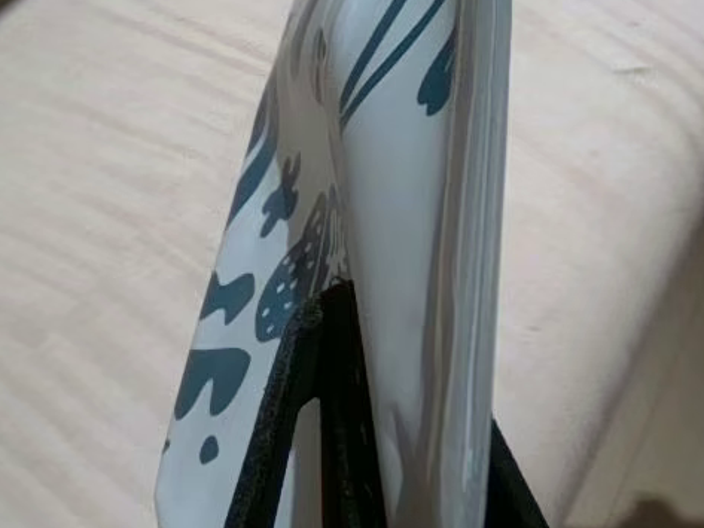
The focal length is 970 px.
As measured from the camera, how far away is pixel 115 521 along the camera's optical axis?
204mm

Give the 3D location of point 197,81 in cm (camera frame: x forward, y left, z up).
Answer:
(28.6, 4.6, 5.3)

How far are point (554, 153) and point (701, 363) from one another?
99.1 centimetres

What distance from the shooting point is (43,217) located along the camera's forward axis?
0.247 metres

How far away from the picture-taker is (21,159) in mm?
257

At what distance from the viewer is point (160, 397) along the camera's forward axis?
0.224 meters

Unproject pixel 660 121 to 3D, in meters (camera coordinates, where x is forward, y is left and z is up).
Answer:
(0.315, -0.095, 0.044)

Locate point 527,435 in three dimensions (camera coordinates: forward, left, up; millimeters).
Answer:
(241, -43, -43)

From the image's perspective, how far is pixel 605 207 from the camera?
11.36 inches

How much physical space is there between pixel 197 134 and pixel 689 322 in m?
1.073

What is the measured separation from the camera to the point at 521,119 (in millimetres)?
301

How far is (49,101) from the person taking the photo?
0.271 meters

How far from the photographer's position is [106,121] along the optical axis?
0.887 ft

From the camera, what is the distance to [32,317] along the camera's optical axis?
23.0 cm
